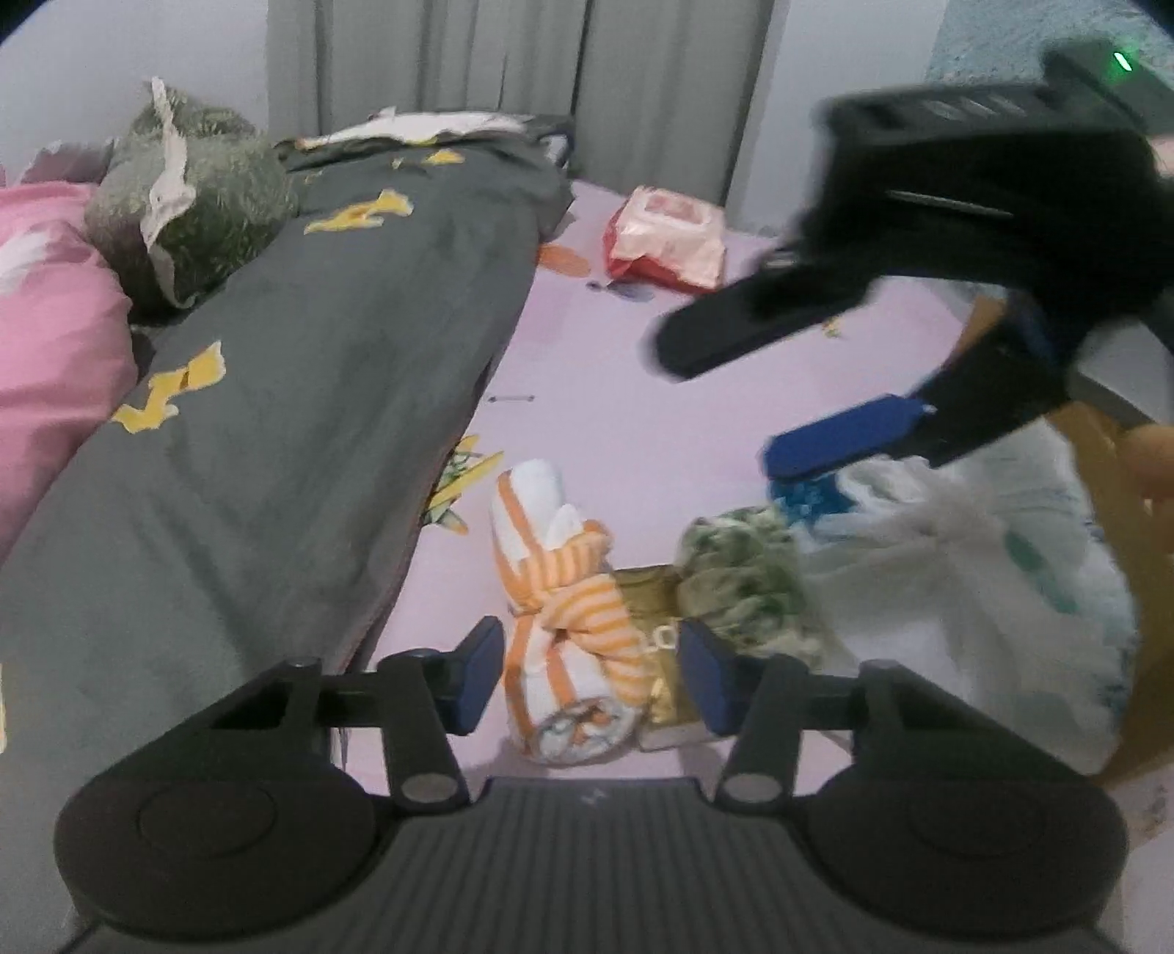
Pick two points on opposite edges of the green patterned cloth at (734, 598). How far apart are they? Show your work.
True size ≈ 4.7 cm
Edge pixels: (685, 615), (798, 578)
Size in the image = √((798 − 685)² + (615 − 578)²) = 119 px
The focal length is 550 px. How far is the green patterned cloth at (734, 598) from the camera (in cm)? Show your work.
Depth = focal length × true size ÷ size in the image = 550 × 4.7 ÷ 119 = 21.7 cm
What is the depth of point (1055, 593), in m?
0.17
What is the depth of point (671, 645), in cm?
20.8
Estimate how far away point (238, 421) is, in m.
0.20
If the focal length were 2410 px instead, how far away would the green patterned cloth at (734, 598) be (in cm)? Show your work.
Depth = focal length × true size ÷ size in the image = 2410 × 4.7 ÷ 119 = 95.2 cm
